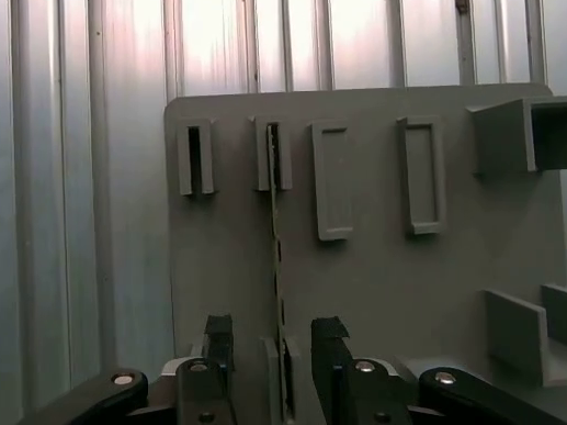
gripper opening for the grey slot block at <418, 131> (m): 0.020
object length the grey slot block at <418, 131> (m): 0.057
the grey fixture plate at <420, 232> to the grey slot block at <418, 131> dist (m): 0.050
